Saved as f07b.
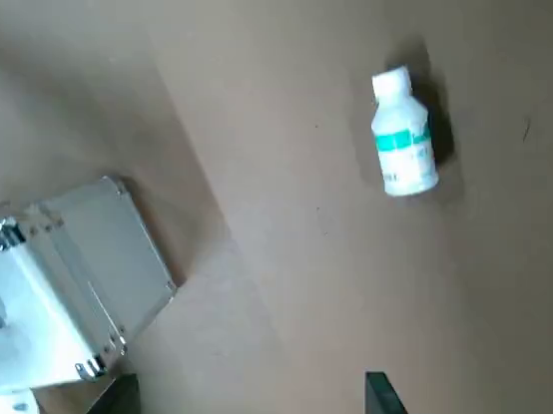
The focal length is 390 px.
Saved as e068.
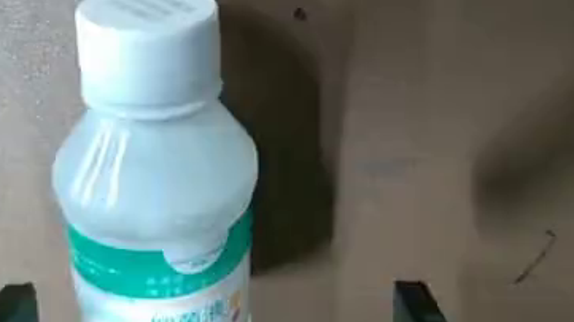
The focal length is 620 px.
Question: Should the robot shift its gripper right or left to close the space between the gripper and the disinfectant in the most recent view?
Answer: left

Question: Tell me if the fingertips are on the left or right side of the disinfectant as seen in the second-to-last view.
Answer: left

